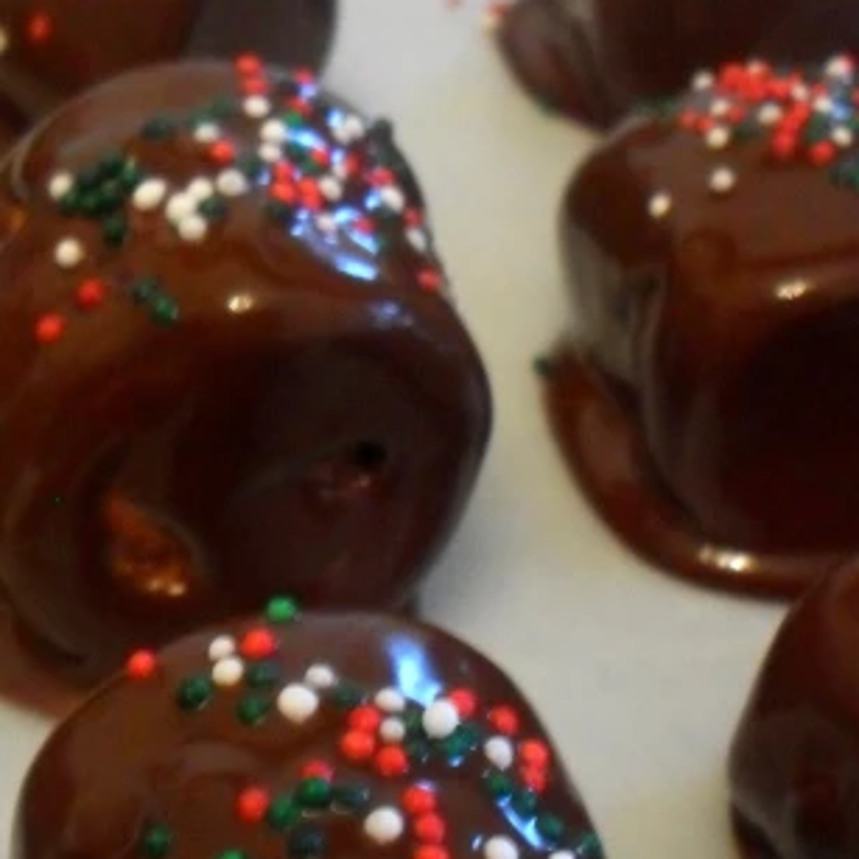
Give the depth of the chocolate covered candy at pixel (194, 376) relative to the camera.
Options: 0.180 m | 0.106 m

0.180 m

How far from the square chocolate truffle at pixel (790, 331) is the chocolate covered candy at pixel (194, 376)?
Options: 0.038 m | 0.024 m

0.038 m

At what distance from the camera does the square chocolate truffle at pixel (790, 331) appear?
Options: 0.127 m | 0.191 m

0.191 m

